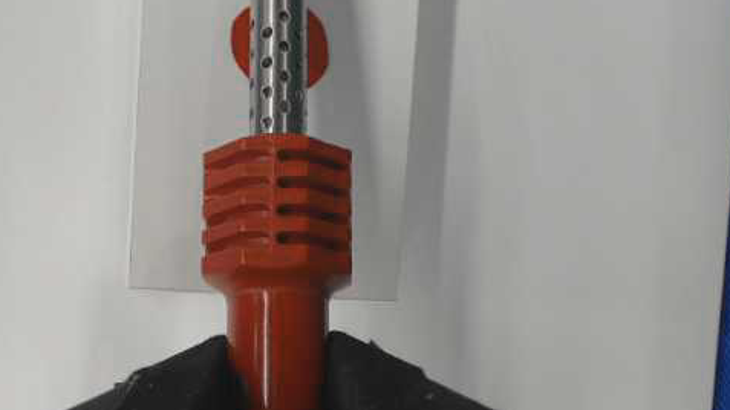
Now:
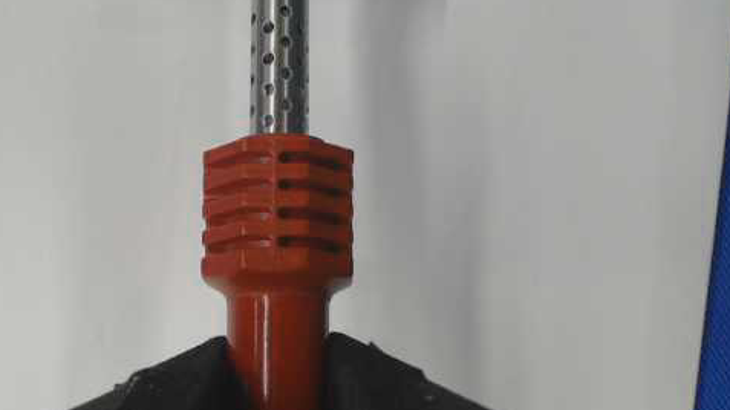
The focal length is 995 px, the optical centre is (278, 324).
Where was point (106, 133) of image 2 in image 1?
out of view
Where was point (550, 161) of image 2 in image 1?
out of view
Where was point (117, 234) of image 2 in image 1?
out of view
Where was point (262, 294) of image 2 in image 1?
moved
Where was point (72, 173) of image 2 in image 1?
out of view
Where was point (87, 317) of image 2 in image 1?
out of view
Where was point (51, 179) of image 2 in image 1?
out of view
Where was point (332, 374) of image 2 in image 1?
on the gripper
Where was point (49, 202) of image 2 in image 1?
out of view
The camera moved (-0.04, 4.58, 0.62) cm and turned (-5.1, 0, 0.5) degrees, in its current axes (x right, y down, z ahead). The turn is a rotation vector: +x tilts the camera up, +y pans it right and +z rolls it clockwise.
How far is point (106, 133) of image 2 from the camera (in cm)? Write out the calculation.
Same point in image 1: out of view, so can't triangulate
Depth: about 21.2 cm
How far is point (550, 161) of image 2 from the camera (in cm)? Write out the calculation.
Same point in image 1: out of view, so can't triangulate
Depth: about 23.2 cm
